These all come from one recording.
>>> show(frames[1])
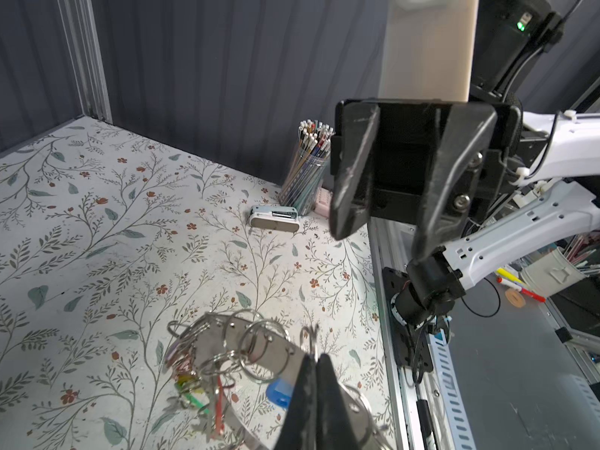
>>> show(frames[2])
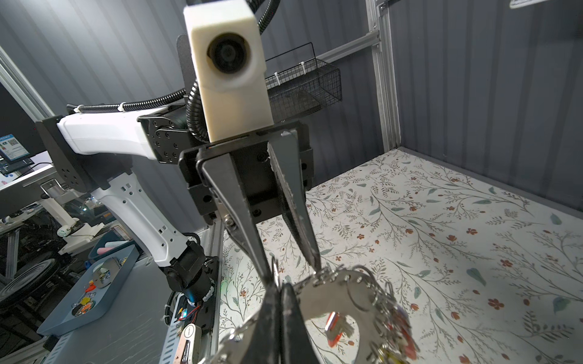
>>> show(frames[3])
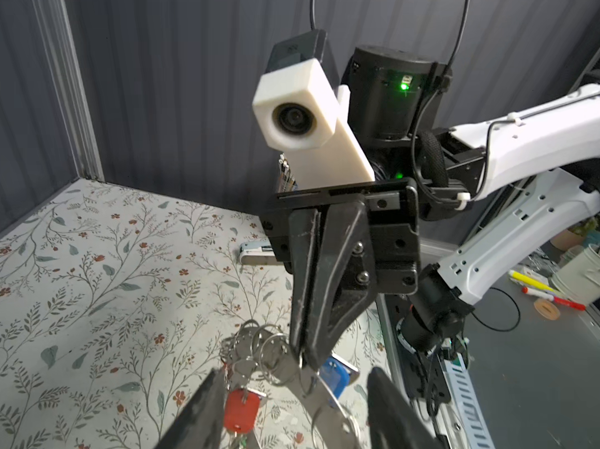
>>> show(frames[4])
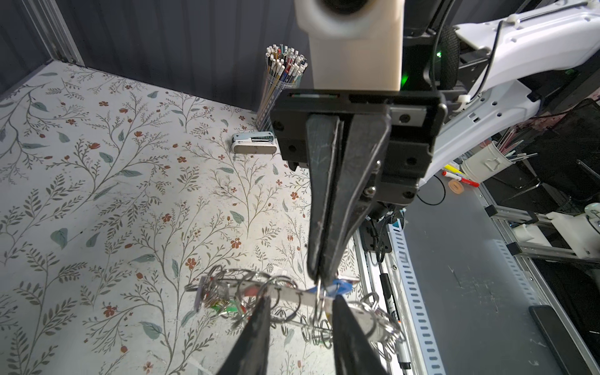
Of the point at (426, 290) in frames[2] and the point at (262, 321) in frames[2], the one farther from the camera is the point at (426, 290) in frames[2].
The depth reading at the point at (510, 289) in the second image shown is 0.320 m.
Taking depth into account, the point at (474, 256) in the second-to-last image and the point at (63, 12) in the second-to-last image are 0.822 m apart.
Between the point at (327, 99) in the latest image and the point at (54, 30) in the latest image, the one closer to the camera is the point at (327, 99) in the latest image.
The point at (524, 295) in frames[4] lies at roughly 0.533 m from the camera.
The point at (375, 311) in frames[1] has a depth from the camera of 0.482 m.
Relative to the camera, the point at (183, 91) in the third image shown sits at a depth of 0.594 m.
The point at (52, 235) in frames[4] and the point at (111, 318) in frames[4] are 0.150 m apart.
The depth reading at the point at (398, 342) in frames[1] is 0.439 m.
